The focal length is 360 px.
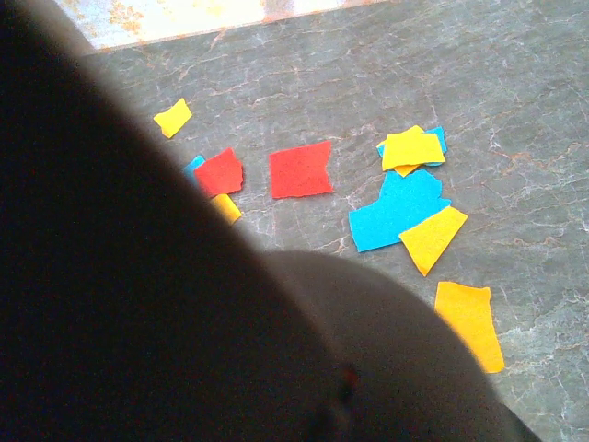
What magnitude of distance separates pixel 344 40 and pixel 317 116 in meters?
0.126

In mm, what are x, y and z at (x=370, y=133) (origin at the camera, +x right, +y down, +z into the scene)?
(75, -87, 373)

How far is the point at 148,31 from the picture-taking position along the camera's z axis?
0.552m

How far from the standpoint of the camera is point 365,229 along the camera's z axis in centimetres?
32.3

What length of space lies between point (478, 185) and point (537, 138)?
0.073 metres

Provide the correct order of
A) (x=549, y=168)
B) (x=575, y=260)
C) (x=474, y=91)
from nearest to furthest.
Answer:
(x=575, y=260), (x=549, y=168), (x=474, y=91)

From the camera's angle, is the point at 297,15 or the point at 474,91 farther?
the point at 297,15

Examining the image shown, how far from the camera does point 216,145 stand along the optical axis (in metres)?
0.419

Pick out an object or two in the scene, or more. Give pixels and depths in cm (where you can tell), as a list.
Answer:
- brush [138, 276]
- table [515, 92]: 35.3 cm

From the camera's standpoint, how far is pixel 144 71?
0.525 metres

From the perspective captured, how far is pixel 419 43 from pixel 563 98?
0.163 meters

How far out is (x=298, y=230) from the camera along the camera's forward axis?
0.342 meters

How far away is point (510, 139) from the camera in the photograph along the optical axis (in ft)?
1.085

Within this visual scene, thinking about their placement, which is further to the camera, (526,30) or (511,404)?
(526,30)

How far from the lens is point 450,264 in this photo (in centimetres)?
29.3

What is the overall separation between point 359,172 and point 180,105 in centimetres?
26.3

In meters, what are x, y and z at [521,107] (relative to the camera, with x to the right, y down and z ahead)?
(0.215, -0.107, 0.344)

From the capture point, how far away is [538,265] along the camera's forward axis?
0.907 feet
